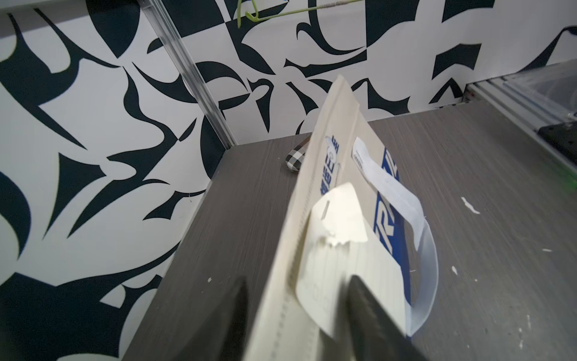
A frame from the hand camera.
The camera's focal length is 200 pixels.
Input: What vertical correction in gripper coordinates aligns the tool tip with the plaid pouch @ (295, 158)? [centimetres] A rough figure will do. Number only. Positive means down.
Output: 10
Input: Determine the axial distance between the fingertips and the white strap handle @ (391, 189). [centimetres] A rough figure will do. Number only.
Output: 9
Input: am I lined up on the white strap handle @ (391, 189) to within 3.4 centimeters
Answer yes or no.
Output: no
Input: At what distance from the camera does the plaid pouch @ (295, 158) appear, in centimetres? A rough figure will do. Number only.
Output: 48
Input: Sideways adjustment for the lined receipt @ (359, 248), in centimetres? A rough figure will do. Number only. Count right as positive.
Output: 4
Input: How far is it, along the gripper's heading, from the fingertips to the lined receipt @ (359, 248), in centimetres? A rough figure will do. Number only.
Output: 2
